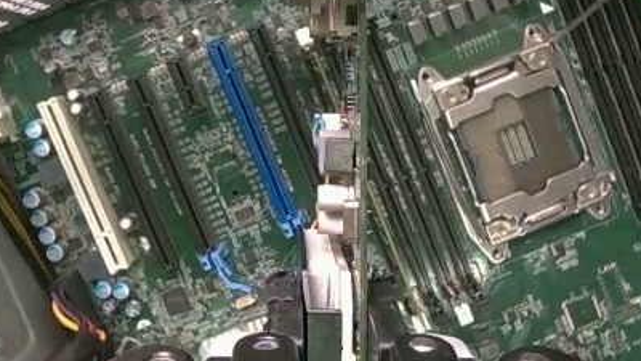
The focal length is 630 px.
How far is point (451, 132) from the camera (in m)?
0.303
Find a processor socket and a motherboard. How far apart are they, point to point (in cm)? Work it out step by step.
Processor socket: at (515, 137), depth: about 30.4 cm
Motherboard: at (544, 198), depth: about 30.5 cm
Difference in the image plane: about 3.3 cm
Depth difference = 30.5 - 30.4 = 0.1 cm
Total distance = sqrt(difference in the image plane^2 + depth difference^2) = sqrt(3.3^2 + 0.1^2) = 3.3 cm
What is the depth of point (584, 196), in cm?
30.6
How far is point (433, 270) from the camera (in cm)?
30.6
